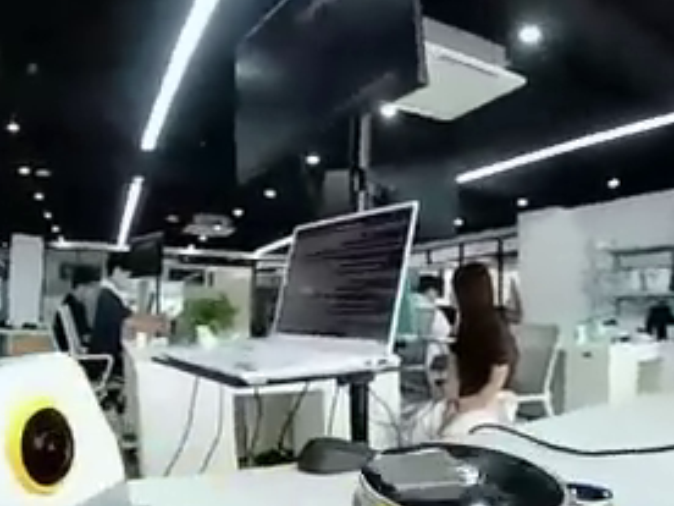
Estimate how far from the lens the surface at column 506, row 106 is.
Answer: about 426.7 centimetres
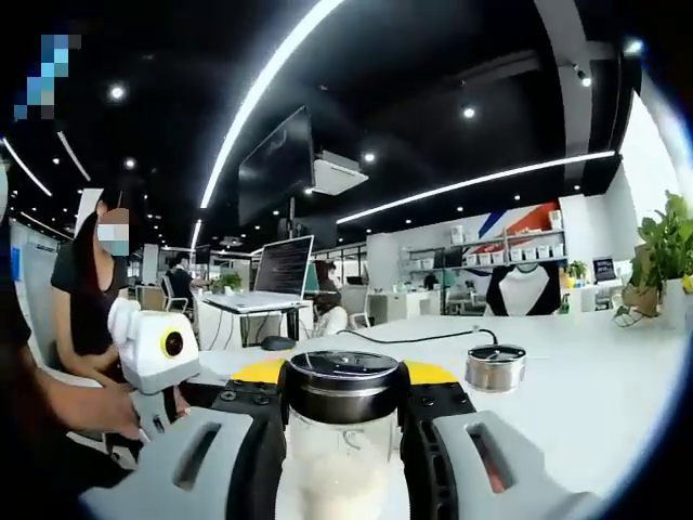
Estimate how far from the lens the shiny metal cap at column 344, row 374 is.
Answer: about 8.6 centimetres
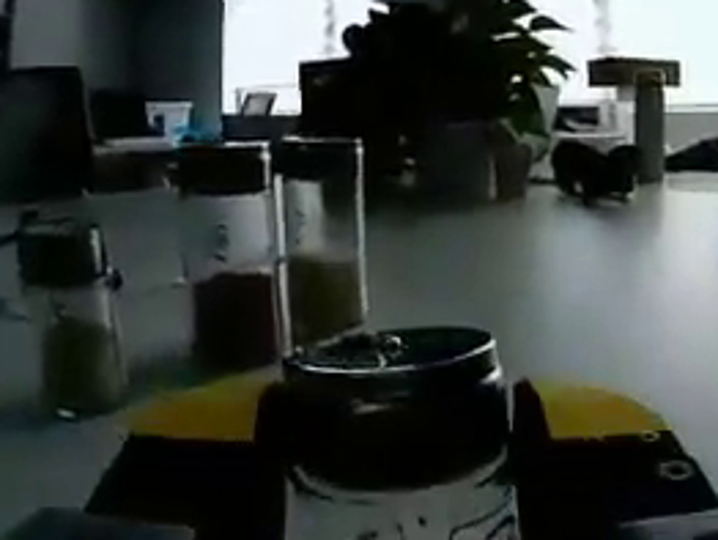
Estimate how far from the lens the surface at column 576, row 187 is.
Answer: about 86.8 centimetres
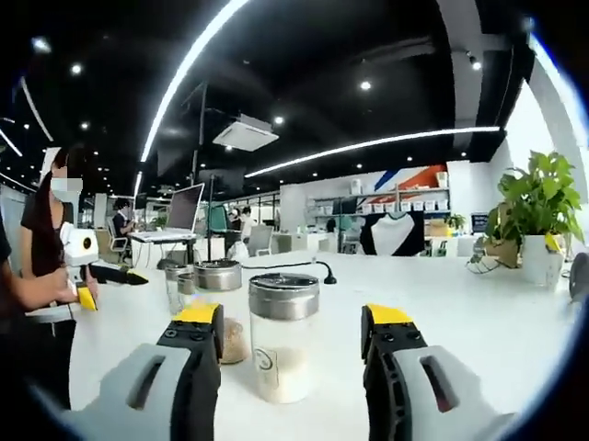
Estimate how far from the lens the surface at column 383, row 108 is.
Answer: about 266.1 centimetres
